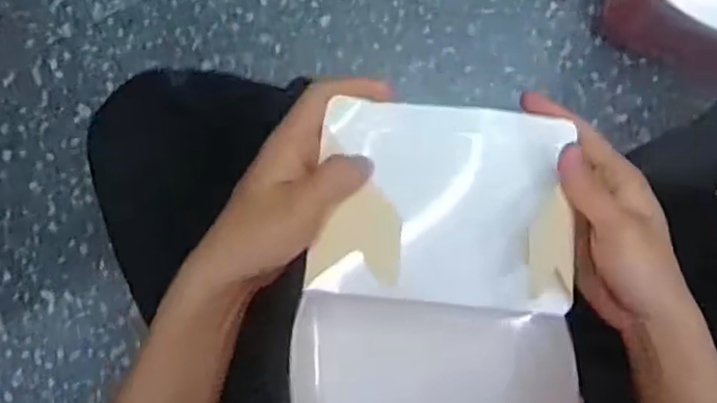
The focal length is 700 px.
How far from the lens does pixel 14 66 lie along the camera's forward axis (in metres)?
0.835

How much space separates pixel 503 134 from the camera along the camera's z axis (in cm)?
47.8

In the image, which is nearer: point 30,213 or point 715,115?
point 715,115

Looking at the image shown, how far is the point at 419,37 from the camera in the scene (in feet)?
2.581

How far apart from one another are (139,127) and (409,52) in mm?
335

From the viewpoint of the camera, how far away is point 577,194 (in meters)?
0.424

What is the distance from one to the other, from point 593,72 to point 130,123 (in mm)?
481

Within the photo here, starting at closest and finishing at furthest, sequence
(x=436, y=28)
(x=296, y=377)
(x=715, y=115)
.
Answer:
(x=296, y=377)
(x=715, y=115)
(x=436, y=28)

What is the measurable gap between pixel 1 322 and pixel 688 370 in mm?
729

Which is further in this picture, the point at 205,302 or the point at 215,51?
the point at 215,51

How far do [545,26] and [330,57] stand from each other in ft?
0.780

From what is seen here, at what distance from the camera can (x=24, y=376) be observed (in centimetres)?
82.4

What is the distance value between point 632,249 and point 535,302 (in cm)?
7.1

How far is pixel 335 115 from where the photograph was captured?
0.458 m

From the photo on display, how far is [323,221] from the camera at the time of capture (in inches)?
17.86

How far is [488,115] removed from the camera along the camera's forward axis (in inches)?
19.12

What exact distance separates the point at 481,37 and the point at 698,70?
235 mm

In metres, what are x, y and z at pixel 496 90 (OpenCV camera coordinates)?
(0.154, -0.123, 0.776)

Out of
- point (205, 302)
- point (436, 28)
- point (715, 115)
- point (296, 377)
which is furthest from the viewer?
point (436, 28)

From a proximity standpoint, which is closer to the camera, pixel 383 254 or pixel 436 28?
pixel 383 254

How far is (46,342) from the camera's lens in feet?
2.696

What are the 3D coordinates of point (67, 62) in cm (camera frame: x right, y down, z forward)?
(-32.5, -15.5, 83.0)

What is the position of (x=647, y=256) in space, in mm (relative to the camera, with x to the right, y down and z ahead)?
(177, 33, 417)
